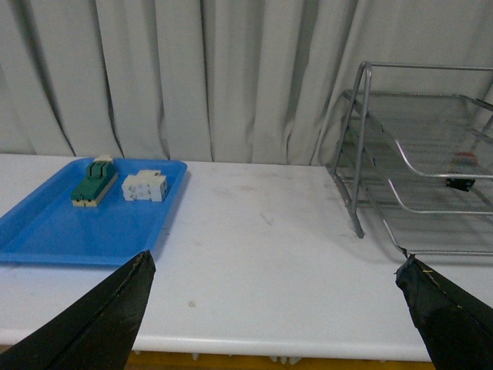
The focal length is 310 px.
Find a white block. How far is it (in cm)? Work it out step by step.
Position in the image: (145, 187)
Edges: (122, 184), (166, 186)
Span in the image = √((166 − 122)² + (186 − 184)²) = 44 px
True span ≈ 8.2 cm
Depth = focal length × true span ÷ span in the image = 310 × 8.2 ÷ 44 = 57.8 cm
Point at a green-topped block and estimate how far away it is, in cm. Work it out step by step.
Position in the image: (95, 184)
Edges: (85, 176), (107, 192)
Span in the image = √((107 − 85)² + (192 − 176)²) = 27 px
True span ≈ 5.4 cm
Depth = focal length × true span ÷ span in the image = 310 × 5.4 ÷ 27 = 62.0 cm
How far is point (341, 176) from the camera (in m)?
0.704
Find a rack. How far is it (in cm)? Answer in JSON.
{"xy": [361, 154], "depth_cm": 52.5}
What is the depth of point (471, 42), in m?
0.586
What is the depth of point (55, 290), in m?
0.415
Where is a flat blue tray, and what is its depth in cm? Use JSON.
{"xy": [46, 232], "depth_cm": 51.9}
